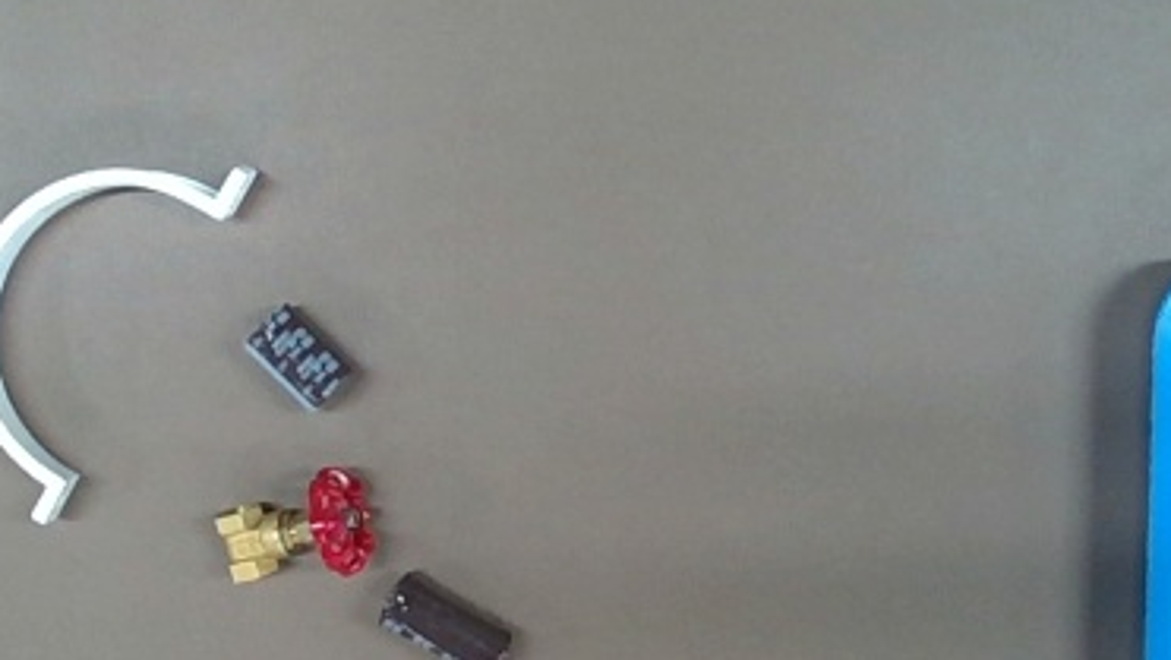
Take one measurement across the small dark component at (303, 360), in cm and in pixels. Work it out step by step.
True span ≈ 5.2 cm
Opposite edges: (261, 318), (340, 397)
Apparent span = √((340 − 261)² + (397 − 318)²) = 112 px
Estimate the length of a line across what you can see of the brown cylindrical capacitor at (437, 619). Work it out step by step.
True span ≈ 6.6 cm
Opposite edges: (389, 592), (507, 659)
Apparent span = √((507 − 389)² + (659 − 592)²) = 136 px
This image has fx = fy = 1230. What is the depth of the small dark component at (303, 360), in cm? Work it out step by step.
Depth = focal length × true span ÷ apparent span = 1230 × 5.2 ÷ 112 = 57.1 cm
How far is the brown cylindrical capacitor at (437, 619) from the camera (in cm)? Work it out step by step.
Depth = focal length × true span ÷ apparent span = 1230 × 6.6 ÷ 136 = 59.7 cm
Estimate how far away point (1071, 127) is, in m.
0.574
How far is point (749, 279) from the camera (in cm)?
59.0
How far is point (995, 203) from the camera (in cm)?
58.0
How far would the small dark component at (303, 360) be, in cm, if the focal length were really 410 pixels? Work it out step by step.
Depth = focal length × true span ÷ apparent span = 410 × 5.2 ÷ 112 = 19.0 cm
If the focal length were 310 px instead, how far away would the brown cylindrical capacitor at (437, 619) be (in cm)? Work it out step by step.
Depth = focal length × true span ÷ apparent span = 310 × 6.6 ÷ 136 = 15.0 cm
